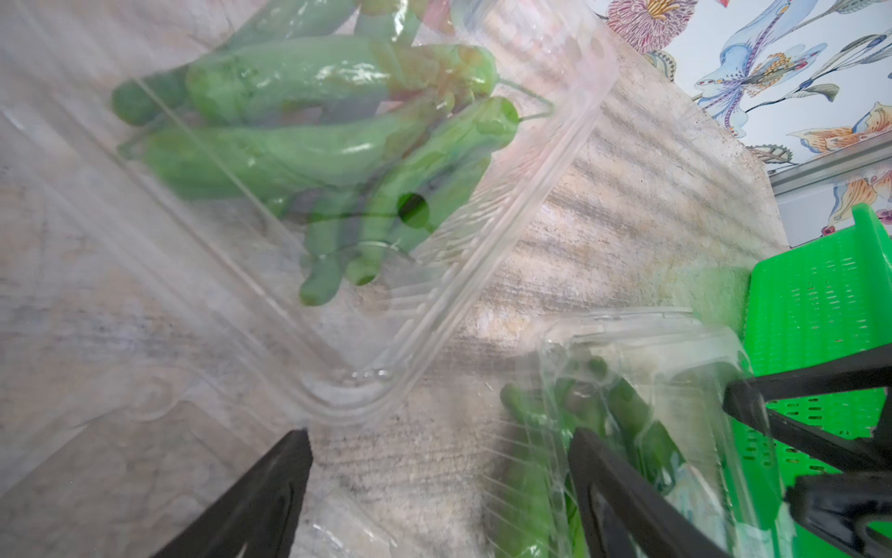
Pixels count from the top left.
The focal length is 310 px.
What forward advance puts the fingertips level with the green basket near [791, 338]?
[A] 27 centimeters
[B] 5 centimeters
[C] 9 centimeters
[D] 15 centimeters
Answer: D
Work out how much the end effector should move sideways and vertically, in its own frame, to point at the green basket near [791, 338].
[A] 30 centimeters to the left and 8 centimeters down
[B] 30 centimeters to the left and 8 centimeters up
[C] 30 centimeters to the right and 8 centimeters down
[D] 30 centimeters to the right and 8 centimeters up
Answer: C
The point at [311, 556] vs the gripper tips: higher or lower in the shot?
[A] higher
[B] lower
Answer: B
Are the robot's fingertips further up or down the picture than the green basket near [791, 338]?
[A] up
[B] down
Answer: B
